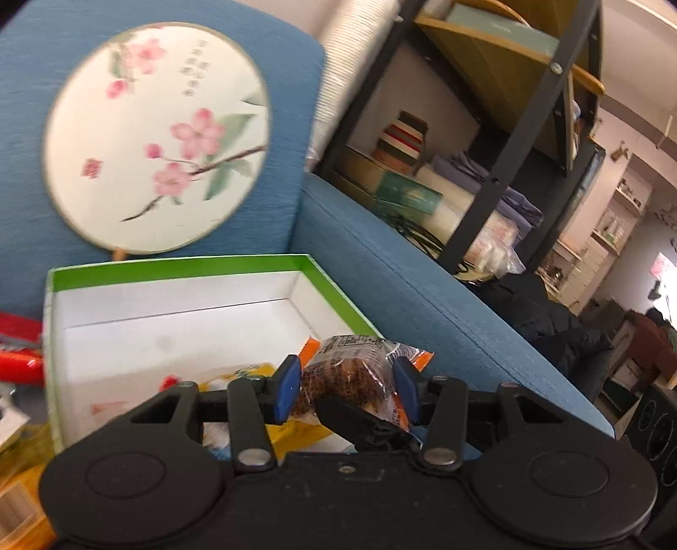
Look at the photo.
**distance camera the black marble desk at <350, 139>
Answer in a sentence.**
I can't find the black marble desk in this picture.

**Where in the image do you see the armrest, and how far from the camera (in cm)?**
<423, 288>, 30.5 centimetres

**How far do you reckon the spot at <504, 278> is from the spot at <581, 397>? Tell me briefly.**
About 40.2 centimetres, straight-line.

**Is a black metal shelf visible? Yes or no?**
Yes.

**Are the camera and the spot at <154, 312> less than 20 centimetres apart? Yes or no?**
No.

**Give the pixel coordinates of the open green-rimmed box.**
<182, 267>

